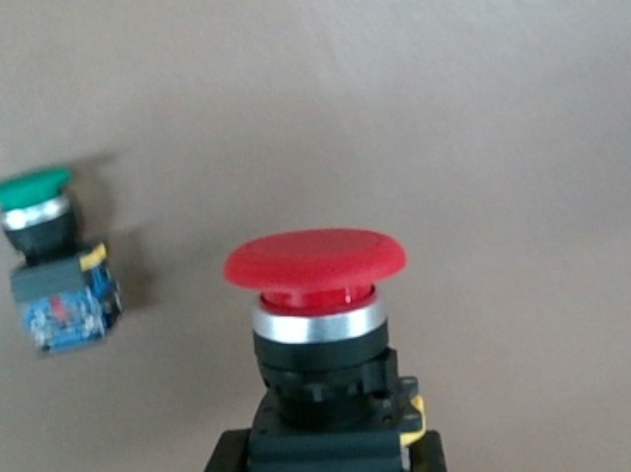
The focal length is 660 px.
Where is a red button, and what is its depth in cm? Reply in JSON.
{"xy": [310, 272], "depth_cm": 13.4}
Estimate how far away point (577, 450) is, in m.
0.354
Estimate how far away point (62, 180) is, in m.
0.289
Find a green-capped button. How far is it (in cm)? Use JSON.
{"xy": [24, 190], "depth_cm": 27.7}
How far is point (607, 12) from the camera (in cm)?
30.5
